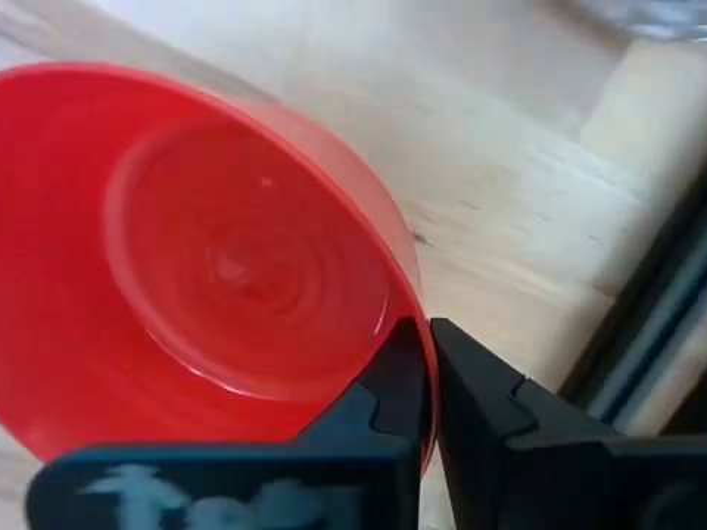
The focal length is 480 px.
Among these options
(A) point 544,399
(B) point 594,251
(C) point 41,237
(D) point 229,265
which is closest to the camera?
(A) point 544,399

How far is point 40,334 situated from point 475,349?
11.6cm

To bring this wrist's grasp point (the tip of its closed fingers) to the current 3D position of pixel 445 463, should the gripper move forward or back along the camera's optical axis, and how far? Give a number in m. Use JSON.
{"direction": "back", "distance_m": 0.019}

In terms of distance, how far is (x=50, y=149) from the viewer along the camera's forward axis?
118mm

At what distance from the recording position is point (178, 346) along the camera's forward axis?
6.07 inches

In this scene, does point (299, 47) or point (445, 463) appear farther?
point (299, 47)

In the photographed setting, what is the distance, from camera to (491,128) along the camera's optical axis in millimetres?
163

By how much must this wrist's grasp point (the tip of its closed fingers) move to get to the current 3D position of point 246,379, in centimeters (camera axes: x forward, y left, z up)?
(4.7, 5.3, -1.8)

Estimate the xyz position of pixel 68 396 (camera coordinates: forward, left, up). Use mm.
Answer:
(135, 77, -36)

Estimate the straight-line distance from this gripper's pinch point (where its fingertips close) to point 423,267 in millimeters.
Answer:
73

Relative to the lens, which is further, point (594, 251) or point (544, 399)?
point (594, 251)

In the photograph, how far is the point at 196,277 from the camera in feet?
0.50

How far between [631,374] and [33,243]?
19.4 centimetres

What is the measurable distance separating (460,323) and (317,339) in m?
0.06

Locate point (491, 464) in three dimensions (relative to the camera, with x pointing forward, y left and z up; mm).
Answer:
(64, -19, -27)

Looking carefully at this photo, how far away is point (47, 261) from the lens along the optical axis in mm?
132

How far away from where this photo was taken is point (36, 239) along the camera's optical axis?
12.8cm

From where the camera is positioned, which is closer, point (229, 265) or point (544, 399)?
point (544, 399)

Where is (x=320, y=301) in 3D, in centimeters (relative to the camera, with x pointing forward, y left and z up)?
(14.9, 1.0, -1.1)

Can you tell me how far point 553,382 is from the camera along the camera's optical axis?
192mm

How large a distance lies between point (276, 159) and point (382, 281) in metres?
0.04

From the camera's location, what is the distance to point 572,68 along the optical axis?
15.6cm

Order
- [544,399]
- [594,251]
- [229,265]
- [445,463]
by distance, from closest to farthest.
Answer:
[544,399]
[445,463]
[229,265]
[594,251]

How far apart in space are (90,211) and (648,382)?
7.58 inches

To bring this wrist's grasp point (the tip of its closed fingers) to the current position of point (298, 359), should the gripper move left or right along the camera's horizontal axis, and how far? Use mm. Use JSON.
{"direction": "left", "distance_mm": 36}

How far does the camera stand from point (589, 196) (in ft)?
0.55

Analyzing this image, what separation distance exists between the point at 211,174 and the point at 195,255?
2.7cm
